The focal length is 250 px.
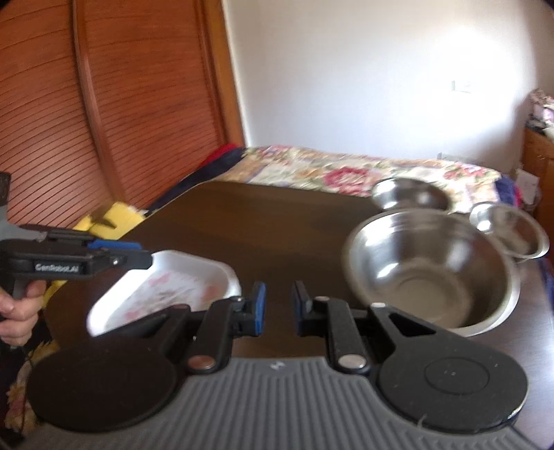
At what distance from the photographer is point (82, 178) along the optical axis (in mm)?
720

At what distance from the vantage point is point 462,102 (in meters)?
1.355

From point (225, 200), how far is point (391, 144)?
177.7 cm

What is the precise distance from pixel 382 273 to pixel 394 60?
1.889 metres

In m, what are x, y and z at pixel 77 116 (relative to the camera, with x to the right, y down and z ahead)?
(-0.715, -0.398, 0.635)

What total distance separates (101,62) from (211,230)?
0.842 meters

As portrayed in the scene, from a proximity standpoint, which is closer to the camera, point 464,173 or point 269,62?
point 464,173

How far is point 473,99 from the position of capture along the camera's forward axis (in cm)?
129.3

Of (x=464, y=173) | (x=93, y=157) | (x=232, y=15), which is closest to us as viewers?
(x=93, y=157)

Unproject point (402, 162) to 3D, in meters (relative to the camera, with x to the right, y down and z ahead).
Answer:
(0.635, -0.339, 1.187)

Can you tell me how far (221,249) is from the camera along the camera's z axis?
365 mm

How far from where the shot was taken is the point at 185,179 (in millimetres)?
1083

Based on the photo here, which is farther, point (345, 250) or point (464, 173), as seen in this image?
point (464, 173)

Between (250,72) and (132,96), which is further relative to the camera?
(250,72)

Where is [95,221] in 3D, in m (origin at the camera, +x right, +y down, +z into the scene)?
(-0.549, -0.021, 0.630)

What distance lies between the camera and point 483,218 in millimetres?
281

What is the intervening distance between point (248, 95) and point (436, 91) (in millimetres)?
1609

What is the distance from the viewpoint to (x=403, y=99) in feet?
5.211

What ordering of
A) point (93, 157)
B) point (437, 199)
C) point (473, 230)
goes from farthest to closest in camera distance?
1. point (93, 157)
2. point (437, 199)
3. point (473, 230)

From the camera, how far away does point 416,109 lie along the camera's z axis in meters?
1.582

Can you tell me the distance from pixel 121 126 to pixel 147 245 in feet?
2.266

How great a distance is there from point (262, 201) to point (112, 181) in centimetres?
69.7

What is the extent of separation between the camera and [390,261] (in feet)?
0.870
